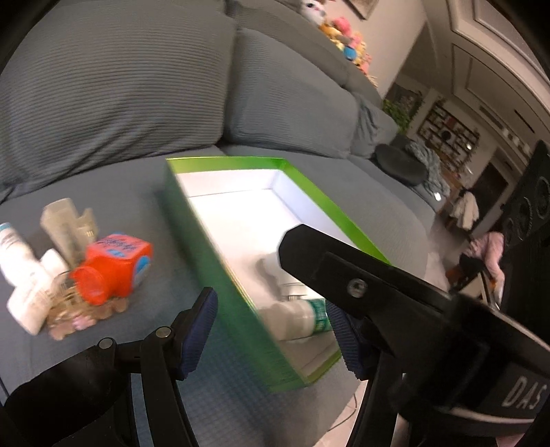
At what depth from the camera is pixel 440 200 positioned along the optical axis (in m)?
1.02

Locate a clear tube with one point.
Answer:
[63,228]

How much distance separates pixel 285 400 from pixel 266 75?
2.030 ft

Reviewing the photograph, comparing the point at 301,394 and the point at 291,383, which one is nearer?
the point at 291,383

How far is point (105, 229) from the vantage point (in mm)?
205

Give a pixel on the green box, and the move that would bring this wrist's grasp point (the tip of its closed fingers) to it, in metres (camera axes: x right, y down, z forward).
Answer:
(213, 261), offset (-0.048, -0.013, 0.036)

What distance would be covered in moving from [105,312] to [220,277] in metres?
0.12

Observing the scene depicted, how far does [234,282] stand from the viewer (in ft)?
0.48

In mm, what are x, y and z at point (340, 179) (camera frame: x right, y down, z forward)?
(210, -173, 620)

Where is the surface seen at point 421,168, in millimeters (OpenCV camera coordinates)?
(941, -418, 1048)

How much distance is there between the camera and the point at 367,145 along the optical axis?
103.2 centimetres

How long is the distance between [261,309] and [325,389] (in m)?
0.11

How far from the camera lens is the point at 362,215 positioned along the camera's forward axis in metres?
0.50

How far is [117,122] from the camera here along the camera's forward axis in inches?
9.62

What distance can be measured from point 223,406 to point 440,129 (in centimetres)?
472.1

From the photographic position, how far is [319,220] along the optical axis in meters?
0.32

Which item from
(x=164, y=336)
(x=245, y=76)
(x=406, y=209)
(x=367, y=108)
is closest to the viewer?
(x=164, y=336)

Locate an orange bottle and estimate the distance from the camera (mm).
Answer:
(115, 266), 132 mm

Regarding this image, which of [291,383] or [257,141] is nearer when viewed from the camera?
[291,383]

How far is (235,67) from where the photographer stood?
39.0 centimetres
